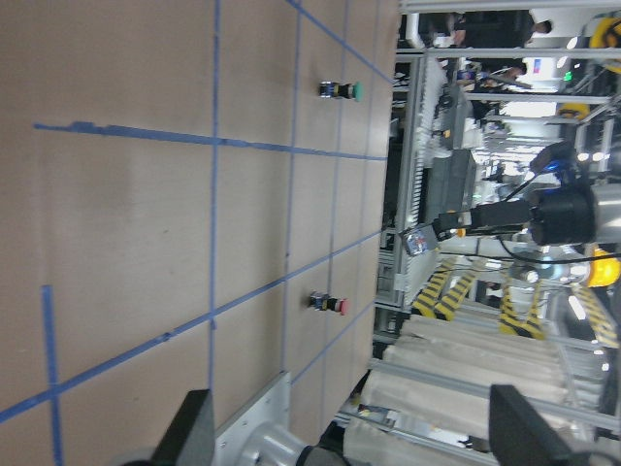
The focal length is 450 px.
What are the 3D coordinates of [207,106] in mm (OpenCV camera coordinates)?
(-134, -163, 570)

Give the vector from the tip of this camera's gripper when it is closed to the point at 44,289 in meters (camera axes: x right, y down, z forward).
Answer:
(-0.248, -0.009, 0.233)

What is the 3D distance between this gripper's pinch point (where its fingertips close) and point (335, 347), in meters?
1.072

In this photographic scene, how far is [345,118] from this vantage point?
105.3 cm

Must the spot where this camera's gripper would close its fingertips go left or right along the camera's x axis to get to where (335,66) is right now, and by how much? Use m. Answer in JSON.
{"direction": "right", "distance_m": 0.034}

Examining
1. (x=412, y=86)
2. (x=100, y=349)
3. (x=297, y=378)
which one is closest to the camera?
(x=100, y=349)

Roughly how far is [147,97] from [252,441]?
0.583 metres

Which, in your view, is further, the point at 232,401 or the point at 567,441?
the point at 232,401

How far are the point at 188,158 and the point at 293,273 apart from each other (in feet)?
1.308

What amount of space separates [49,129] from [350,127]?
0.798 metres

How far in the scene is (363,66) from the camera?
111.8 cm

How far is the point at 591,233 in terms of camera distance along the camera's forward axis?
1.939 feet

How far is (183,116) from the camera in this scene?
53.2 cm

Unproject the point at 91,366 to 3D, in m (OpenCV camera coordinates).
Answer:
(-0.223, 0.133, 0.453)

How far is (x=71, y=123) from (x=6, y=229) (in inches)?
4.19

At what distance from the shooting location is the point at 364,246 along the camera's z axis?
4.426ft

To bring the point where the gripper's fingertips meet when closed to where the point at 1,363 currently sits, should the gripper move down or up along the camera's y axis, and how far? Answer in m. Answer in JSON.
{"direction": "down", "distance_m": 0.048}

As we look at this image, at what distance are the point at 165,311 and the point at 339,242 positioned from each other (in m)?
0.636

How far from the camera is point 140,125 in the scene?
47.1 cm

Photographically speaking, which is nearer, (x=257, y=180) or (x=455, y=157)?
(x=257, y=180)

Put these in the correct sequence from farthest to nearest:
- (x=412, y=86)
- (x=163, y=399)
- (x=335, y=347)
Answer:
(x=412, y=86) > (x=335, y=347) > (x=163, y=399)

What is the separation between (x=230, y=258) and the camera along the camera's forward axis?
669mm

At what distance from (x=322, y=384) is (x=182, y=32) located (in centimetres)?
89.8

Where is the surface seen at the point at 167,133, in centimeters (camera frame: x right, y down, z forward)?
(-16.5, -11.5, 50.9)

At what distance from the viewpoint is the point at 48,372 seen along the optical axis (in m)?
0.406

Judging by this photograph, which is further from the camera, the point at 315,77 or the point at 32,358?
the point at 315,77

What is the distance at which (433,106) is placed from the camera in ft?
7.348
